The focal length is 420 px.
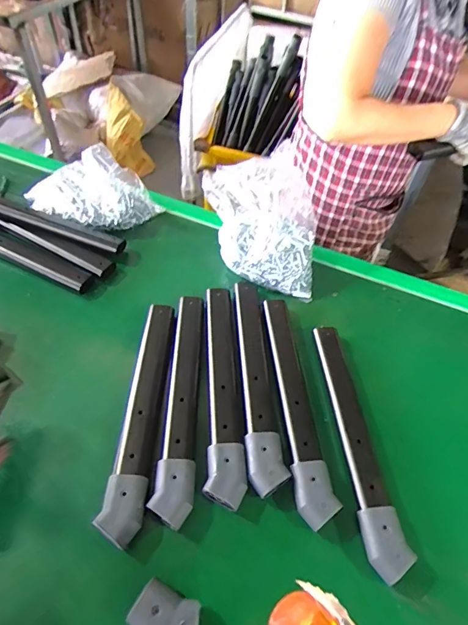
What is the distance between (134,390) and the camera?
0.63 meters

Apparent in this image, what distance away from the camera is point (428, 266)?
194.4cm

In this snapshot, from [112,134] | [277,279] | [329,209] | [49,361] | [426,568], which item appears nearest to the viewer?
[426,568]

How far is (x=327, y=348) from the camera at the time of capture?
2.309ft

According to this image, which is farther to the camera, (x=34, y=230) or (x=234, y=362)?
(x=34, y=230)

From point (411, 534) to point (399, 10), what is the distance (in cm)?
80.2

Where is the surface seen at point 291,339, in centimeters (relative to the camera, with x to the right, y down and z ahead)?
(9.8, 4.6, 71.5)

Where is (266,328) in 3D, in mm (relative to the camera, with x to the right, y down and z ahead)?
(56, 27, 727)

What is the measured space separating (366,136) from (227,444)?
0.57 metres

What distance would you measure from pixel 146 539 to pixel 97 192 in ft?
2.17

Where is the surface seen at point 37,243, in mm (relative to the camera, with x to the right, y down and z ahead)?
(-364, -127, 776)

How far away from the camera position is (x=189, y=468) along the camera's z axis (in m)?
0.56

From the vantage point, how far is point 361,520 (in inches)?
21.35

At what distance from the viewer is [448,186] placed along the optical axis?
5.956ft

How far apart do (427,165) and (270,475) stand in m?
1.08

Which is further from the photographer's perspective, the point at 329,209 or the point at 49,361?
the point at 329,209

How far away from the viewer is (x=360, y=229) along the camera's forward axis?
1.03 meters

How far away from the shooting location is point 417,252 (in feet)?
6.37

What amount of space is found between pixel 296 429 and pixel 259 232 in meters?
0.37

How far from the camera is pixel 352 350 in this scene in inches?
28.71

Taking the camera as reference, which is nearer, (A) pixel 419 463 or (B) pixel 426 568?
(B) pixel 426 568

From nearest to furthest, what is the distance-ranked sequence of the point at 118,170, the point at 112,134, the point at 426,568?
the point at 426,568 < the point at 118,170 < the point at 112,134

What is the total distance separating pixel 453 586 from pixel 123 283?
69.0 cm
